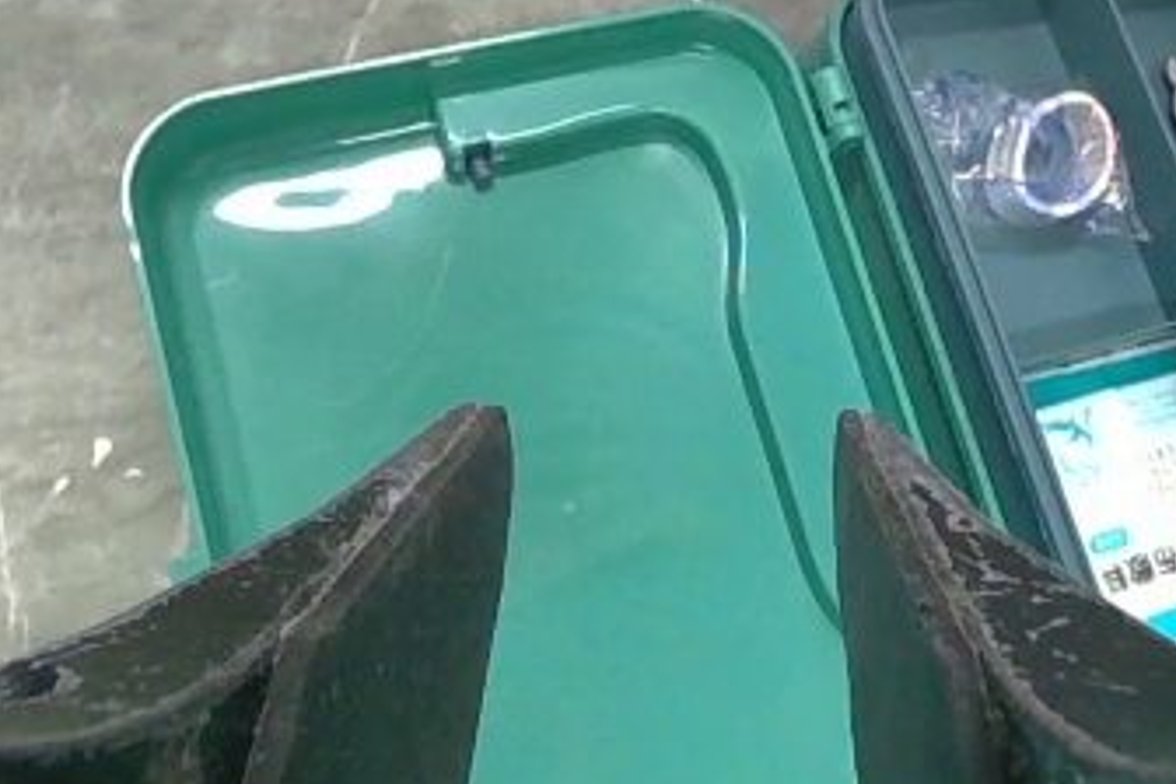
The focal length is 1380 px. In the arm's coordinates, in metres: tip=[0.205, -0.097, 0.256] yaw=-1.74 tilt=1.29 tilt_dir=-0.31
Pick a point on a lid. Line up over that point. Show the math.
Lid: at (582, 229)
Where the gripper would land: (318, 670)
Gap right in the picture ≈ 0.036 m
Gap up in the picture ≈ 0.097 m
Picture right, in the arm's axes = (cos(yaw), sin(yaw)) = (cos(-1.74), sin(-1.74)) = (-0.168, -0.986)
Picture up, in the arm's axes = (-sin(yaw), cos(yaw)) = (0.986, -0.168)
Move = gap right * picture right + gap up * picture up = 0.036 * (-0.168, -0.986) + 0.097 * (0.986, -0.168) = (0.090, -0.052) m
New position = tip + move = (0.205, -0.097) + (0.090, -0.052) = (0.295, -0.149) m
Length of the move = sqrt(0.090^2 + (-0.052)^2) = 0.104 m
Lined up to begin with (within 0.02 m)? 0.104 >= 0.02, so no
